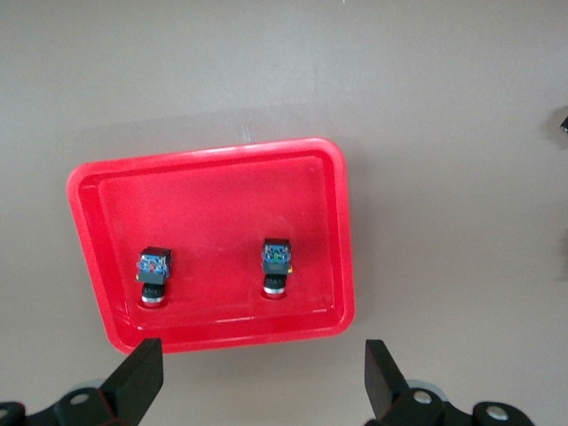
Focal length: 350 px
The distance between the lens and pixel x=265, y=291 is 442 millimeters.
The distance between the lens and pixel x=247, y=231 is 452 millimeters.
The distance between the lens and pixel x=148, y=61 is 397 millimeters.
The distance between the lens and pixel x=52, y=58 is 394 millimeters.
The distance between the lens and pixel x=350, y=397 is 524 millimeters.
The distance between the lens and pixel x=32, y=393 is 509 millimeters.
Between pixel x=148, y=61 and pixel x=265, y=291, the distance is 311 millimeters.
In this image, the depth of pixel x=288, y=262 is roughly 431 millimeters.
